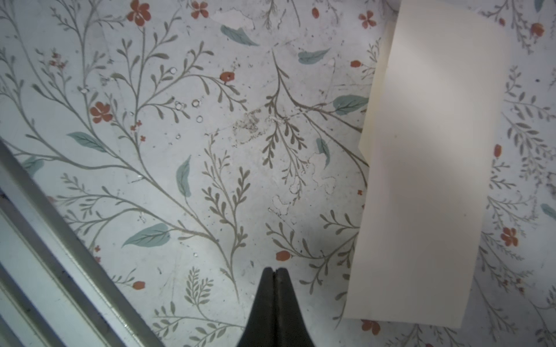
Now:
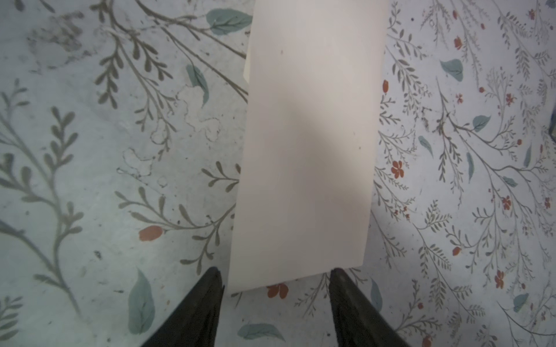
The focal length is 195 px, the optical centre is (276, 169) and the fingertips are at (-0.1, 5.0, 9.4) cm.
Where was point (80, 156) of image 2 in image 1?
[250, 197]
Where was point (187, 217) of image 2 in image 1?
[307, 249]
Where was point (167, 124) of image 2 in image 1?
[300, 180]
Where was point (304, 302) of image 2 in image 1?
[394, 344]
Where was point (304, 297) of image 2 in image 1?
[395, 340]
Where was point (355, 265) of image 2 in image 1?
[451, 326]
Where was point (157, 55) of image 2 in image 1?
[298, 132]
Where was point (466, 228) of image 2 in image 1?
out of view
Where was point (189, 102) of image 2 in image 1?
[316, 165]
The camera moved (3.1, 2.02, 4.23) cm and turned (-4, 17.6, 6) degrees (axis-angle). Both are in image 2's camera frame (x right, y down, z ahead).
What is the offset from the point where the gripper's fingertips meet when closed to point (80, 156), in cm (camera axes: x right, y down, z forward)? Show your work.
Match in image 1: (250, 197)
Lens distortion: small
Without the rotation = (250, 197) rotated by (4, -17.6, -6) degrees = (188, 191)
Shift in x = 188 − 80 = 108 px
Pixels from centre = 188 − 276 = -88 px
Depth = (focal length × move right − pixels from centre × move ahead) ÷ shift = (195 × 3.1 − (-88) × 4.23) ÷ 108 = (604.5 − (-372.24)) ÷ 108 = 976.74 ÷ 108 = 9.0 cm
Right of the camera = (x − centre x) × depth ÷ focal length = (80 − 276) × 9.0 ÷ 195 = -9.0 cm
Down from the camera = (y − centre y) × depth ÷ focal length = (156 − 169) × 9.0 ÷ 195 = -0.6 cm
Offset = (right, down, depth) − fingertips = (-9.0, -0.6, 9.0) − (-0.1, 5.0, 9.4) = (-8.9, -5.6, -0.4) cm
Would closing now pinch that exact spot? no
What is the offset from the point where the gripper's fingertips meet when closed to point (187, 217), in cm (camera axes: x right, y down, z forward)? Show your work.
Match in image 1: (307, 249)
Lens distortion: small
Without the rotation = (307, 249) rotated by (4, -17.6, -6) degrees = (254, 233)
Shift in x = 254 − 187 = 67 px
Pixels from centre = 254 − 276 = -22 px
Depth = (focal length × move right − pixels from centre × move ahead) ÷ shift = (195 × 3.1 − (-22) × 4.23) ÷ 67 = (604.5 − (-93.06)) ÷ 67 = 697.56 ÷ 67 = 10.4 cm
Right of the camera ≈ -4.8 cm
Down from the camera ≈ 2.4 cm
Offset = (right, down, depth) − fingertips = (-4.8, 2.4, 10.4) − (-0.1, 5.0, 9.4) = (-4.7, -2.6, 1.0) cm
Would closing now pinch that exact spot? no
